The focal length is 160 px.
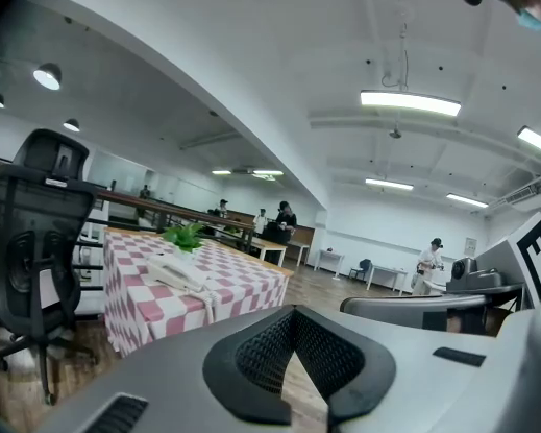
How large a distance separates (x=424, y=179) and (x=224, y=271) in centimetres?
483.7

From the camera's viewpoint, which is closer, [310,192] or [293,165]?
[293,165]

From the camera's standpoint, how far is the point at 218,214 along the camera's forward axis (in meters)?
4.735

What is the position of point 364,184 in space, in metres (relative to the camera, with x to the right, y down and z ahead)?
(2.982, -1.089, 4.486)

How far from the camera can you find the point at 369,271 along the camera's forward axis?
4.119 meters

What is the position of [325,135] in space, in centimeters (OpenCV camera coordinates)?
(122.3, -190.1, 328.6)

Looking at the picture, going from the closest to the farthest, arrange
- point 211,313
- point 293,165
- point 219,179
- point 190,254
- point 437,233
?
point 211,313
point 190,254
point 293,165
point 437,233
point 219,179

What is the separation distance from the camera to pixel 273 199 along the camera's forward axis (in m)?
5.872

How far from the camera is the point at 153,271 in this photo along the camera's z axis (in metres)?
0.469

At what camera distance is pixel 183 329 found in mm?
384

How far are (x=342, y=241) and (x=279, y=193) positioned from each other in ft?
9.255

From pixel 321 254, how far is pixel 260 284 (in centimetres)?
475.2

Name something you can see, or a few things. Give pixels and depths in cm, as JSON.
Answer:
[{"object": "telephone", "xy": [179, 271], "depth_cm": 49.2}]

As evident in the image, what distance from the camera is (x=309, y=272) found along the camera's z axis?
4331mm

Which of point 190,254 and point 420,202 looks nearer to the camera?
point 190,254

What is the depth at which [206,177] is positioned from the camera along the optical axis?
6.398m

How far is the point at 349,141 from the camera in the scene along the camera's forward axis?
3.198 metres

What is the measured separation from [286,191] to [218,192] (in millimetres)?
2916
